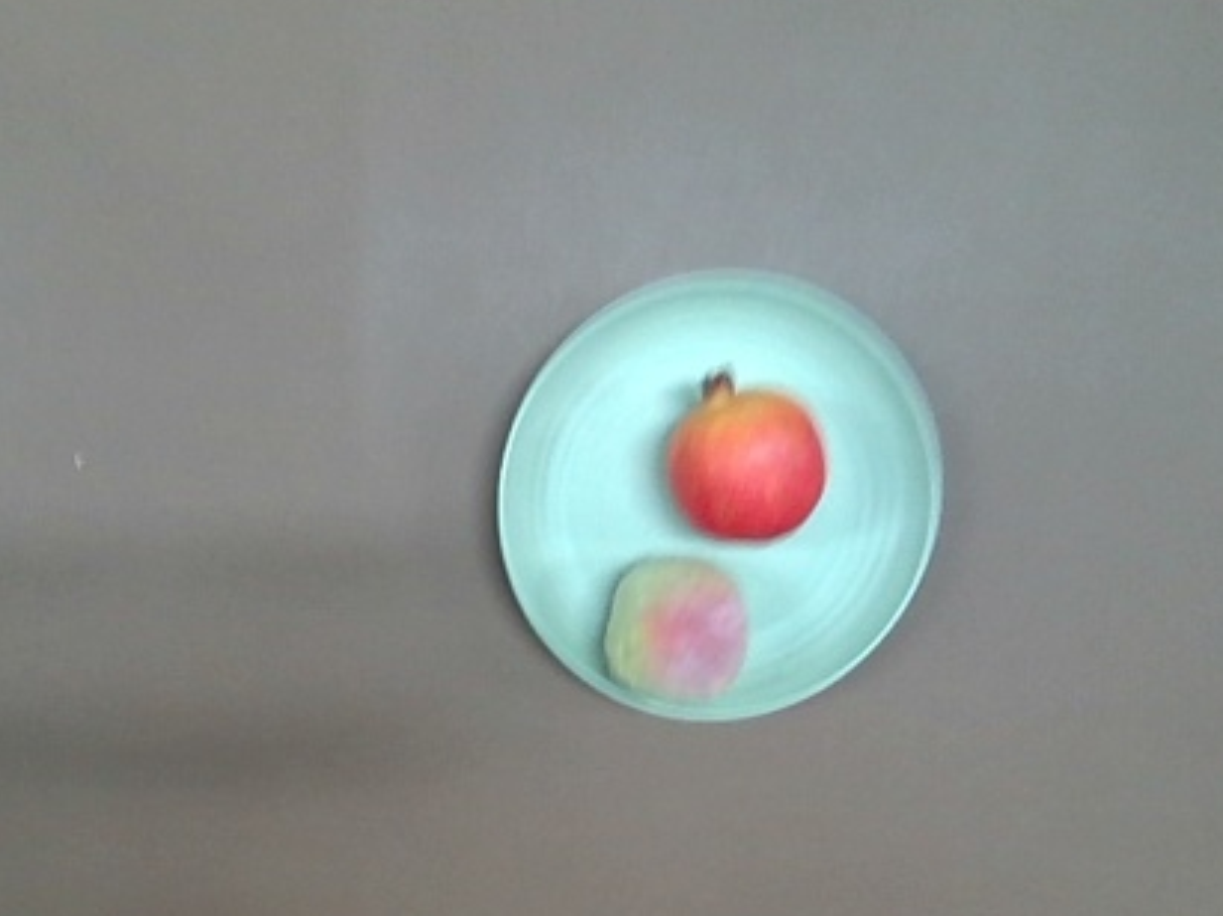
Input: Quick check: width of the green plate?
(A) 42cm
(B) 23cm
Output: B
